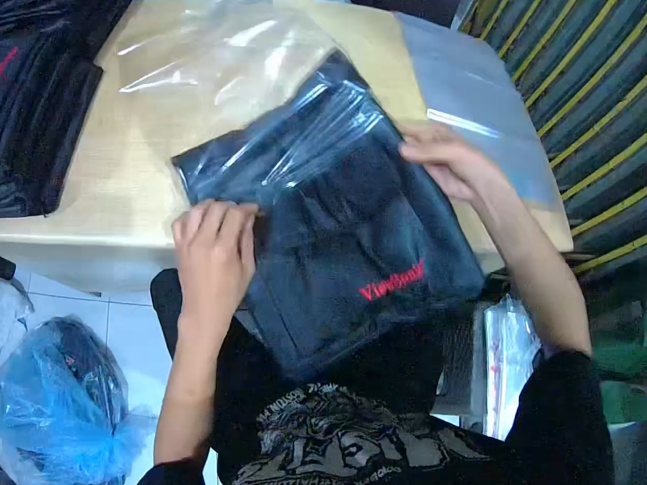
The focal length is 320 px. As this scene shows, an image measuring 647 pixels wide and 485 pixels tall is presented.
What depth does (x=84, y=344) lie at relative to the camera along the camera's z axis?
0.82 metres

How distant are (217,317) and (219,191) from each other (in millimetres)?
134

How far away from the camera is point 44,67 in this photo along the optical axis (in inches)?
10.35

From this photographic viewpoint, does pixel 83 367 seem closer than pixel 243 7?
No

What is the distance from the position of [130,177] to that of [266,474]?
0.38 m

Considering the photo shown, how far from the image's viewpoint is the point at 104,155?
352 mm

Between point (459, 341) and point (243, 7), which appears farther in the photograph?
point (459, 341)

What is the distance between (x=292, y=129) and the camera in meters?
0.32

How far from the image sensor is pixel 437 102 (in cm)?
51.2

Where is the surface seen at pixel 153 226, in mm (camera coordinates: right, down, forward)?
(-206, -19, 352)

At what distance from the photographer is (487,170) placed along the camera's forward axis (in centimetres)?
29.6

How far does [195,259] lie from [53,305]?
110.5 centimetres

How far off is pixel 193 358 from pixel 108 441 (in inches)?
31.70

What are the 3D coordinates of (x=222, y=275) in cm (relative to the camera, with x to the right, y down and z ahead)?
(-9.2, 3.1, 28.2)

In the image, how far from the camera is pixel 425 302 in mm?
343

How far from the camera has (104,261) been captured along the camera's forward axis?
37.48 inches

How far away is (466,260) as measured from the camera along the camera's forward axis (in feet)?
1.05

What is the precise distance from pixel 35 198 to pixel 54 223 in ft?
0.14

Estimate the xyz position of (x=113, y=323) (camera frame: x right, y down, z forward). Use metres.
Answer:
(-0.739, 0.304, 0.946)

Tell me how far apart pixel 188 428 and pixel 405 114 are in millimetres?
539
